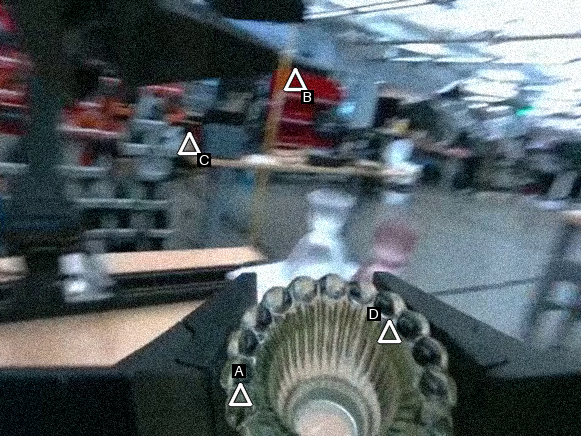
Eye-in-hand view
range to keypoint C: 2.3 meters.
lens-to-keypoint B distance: 5.1 meters.
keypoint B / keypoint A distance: 5.3 meters.
